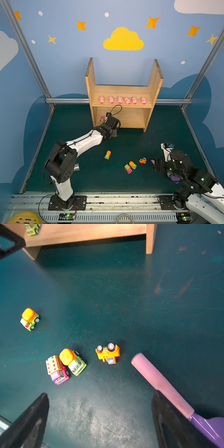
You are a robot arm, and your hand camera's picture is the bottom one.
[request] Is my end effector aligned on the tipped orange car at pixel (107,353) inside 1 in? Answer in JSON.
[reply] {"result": false}
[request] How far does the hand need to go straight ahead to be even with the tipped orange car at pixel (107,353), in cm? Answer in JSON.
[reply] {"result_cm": 12.6}
